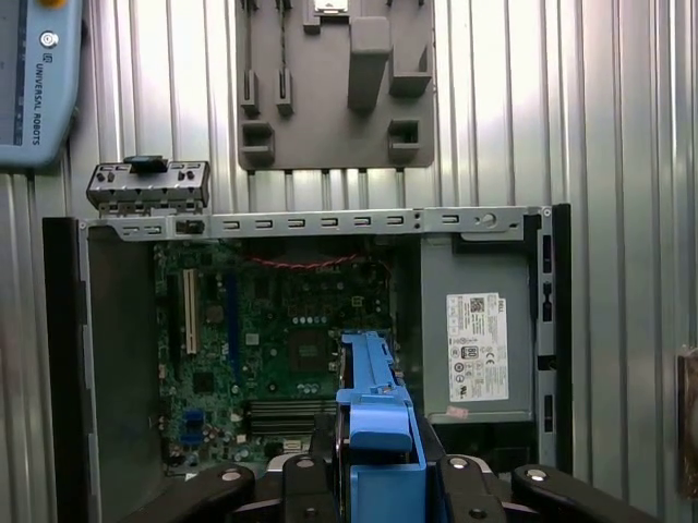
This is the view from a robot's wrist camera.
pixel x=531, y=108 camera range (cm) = 46.4
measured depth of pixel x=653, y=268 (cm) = 46.9
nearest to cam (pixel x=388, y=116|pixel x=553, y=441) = pixel x=553, y=441
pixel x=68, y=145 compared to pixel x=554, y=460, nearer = pixel x=554, y=460
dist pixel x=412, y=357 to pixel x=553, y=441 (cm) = 11.7
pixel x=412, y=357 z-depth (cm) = 35.4
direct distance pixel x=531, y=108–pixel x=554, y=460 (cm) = 35.3
